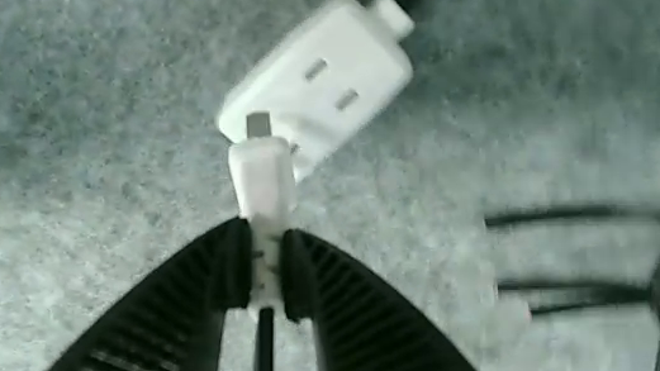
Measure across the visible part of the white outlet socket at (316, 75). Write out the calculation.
Actual size ≈ 3.3 cm
Edges: (283, 39), (362, 126)
Apparent size = sqrt((362 - 283)^2 + (126 - 39)^2) = 118 px
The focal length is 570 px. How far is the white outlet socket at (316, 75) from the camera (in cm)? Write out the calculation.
Depth = focal length * actual size / apparent size = 570 * 3.3 / 118 = 15.9 cm
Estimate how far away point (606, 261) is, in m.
0.208
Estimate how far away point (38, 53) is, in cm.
16.7
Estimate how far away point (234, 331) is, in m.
0.214
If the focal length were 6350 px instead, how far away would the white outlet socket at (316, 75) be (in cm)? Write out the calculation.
Depth = focal length * actual size / apparent size = 6350 * 3.3 / 118 = 177.6 cm
